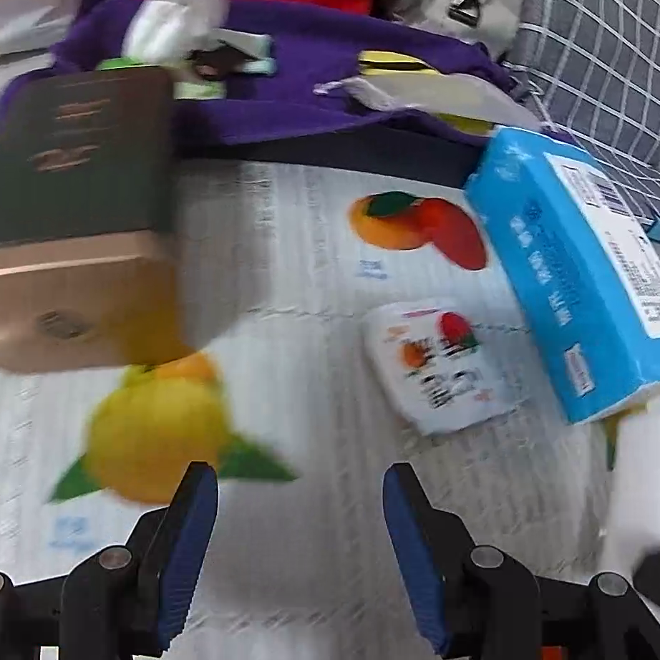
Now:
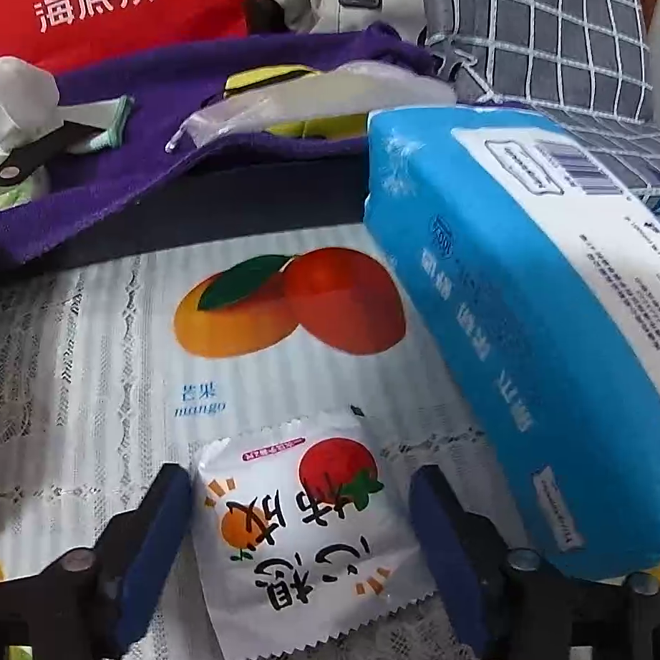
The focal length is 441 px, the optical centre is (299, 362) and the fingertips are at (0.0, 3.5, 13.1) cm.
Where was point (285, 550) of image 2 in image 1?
[437, 372]
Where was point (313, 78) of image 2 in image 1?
[437, 76]
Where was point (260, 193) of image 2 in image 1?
[410, 151]
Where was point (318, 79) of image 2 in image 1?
[442, 79]
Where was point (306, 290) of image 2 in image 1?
[431, 221]
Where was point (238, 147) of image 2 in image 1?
[410, 118]
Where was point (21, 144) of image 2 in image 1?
[200, 49]
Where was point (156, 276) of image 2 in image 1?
[328, 184]
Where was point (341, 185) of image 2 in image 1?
[458, 162]
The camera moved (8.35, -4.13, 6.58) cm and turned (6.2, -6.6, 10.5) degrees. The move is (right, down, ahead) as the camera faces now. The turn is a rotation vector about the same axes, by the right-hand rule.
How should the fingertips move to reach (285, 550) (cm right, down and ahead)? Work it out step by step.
Match in image 1: (437, 372)
Lens distortion: small
With the camera's turn undone = (437, 372) rotated by (-6.2, 6.6, -10.5) degrees = (500, 390)
Disparity in x = 500 - 285 = 215 px
Pixels from centre = 500 - 299 = 201 px
Depth = (focal length * move right - pixels from centre * move ahead) / disparity = (441 * 8.35 - 201 * 6.58) / 215 = (3682.35 - 1322.58) / 215 = 2359.77 / 215 = 11.0 cm
Right of the camera ≈ -0.4 cm
Down from the camera ≈ 5.0 cm
From the fingertips = (right, down, depth) - fingertips = (-0.4, 5.0, 11.0) - (0.0, 3.5, 13.1) = (-0.4, 1.5, -2.1) cm
Would the fingertips close on that exact spot? yes
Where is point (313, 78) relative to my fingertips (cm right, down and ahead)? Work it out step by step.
Match in image 1: (437, 76)
Lens distortion: too large to triangulate
Depth by eye ≈ 18.8 cm
Right of the camera ≈ 0.7 cm
Down from the camera ≈ -14.2 cm
From the fingertips = (right, down, depth) - fingertips = (0.7, -14.2, 18.8) - (0.0, 3.5, 13.1) = (0.7, -17.7, 5.7) cm
Would the fingertips close on that exact spot? no
